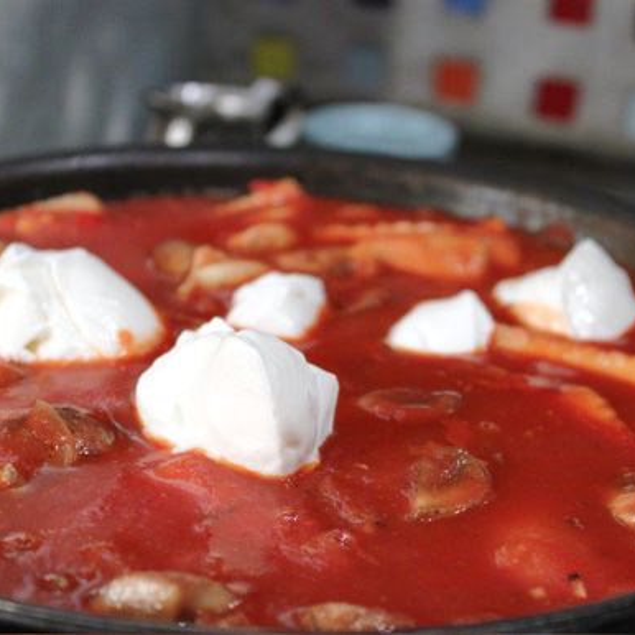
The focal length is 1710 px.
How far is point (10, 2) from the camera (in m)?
0.815
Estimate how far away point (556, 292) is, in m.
0.584
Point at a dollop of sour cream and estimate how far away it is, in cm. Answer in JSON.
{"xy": [239, 400], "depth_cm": 46.3}
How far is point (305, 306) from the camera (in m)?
0.566
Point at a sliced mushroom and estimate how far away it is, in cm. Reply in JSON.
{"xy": [163, 596], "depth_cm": 41.1}
